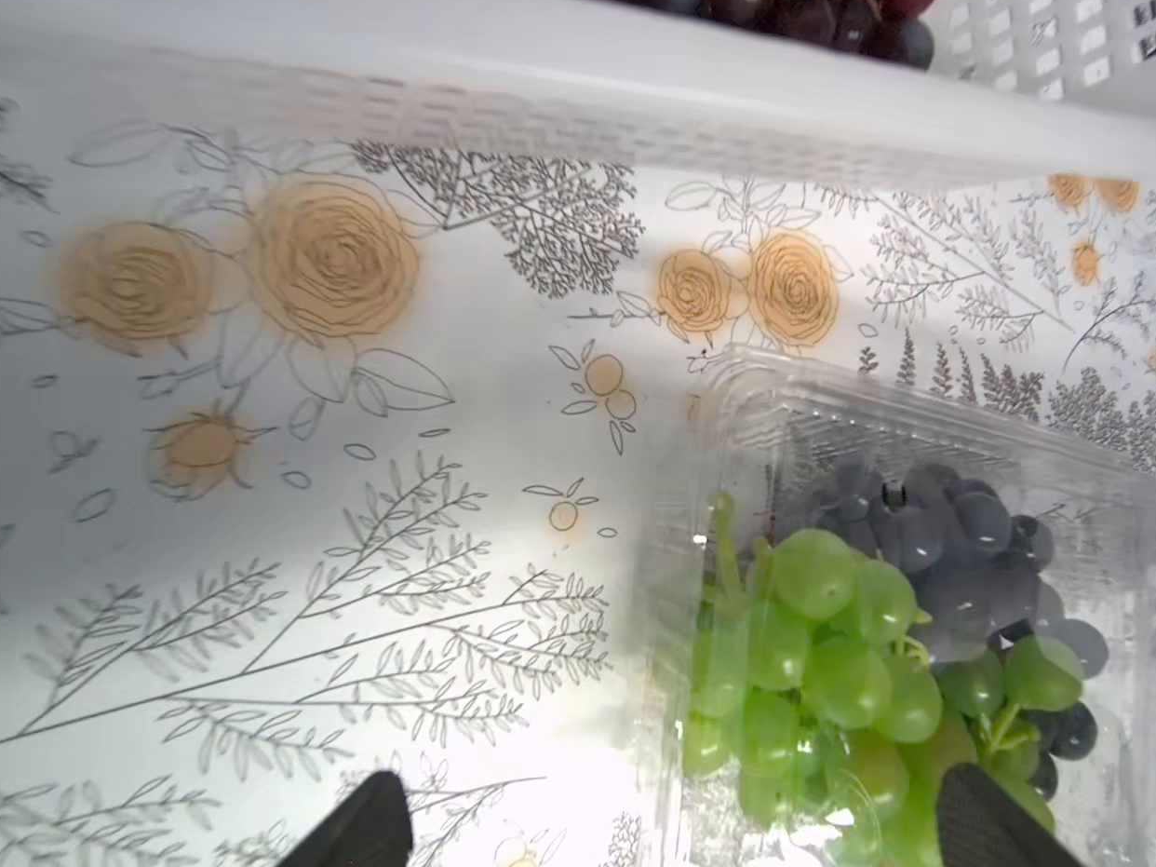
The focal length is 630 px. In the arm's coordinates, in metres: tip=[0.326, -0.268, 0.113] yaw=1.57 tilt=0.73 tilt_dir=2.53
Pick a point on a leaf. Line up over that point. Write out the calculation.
Leaf: pixel (410, 386)
Where the gripper would land: (516, 664)
Error right in the image ≈ -0.030 m
Error up in the image ≈ 0.073 m
Image right, in the arm's axes = (cos(yaw), sin(yaw)) = (cos(1.57), sin(1.57)) = (0.001, 1.000)
Image up, in the arm's axes = (-sin(yaw), cos(yaw)) = (-1.000, 0.001)
Move = error right * image right + error up * image up = -0.030 * (0.001, 1.000) + 0.073 * (-1.000, 0.001) = (-0.073, -0.030) m
New position = tip + move = (0.326, -0.268) + (-0.073, -0.030) = (0.253, -0.298) m
Distance to move = sqrt((-0.073)^2 + (-0.030)^2) = 0.079 m
Lined up before the move (within 0.02 m)? 0.079 >= 0.02, so no
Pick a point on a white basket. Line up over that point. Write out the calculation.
White basket: pixel (156, 9)
Where the gripper would land: (516, 664)
Error right in the image ≈ -0.065 m
Error up in the image ≈ 0.089 m
Image right, in the arm's axes = (cos(yaw), sin(yaw)) = (cos(1.57), sin(1.57)) = (0.001, 1.000)
Image up, in the arm's axes = (-sin(yaw), cos(yaw)) = (-1.000, 0.001)
Move = error right * image right + error up * image up = -0.065 * (0.001, 1.000) + 0.089 * (-1.000, 0.001) = (-0.089, -0.065) m
New position = tip + move = (0.326, -0.268) + (-0.089, -0.065) = (0.237, -0.333) m
Distance to move = sqrt((-0.089)^2 + (-0.065)^2) = 0.110 m
Lined up before the move (within 0.02 m)? 0.110 >= 0.02, so no
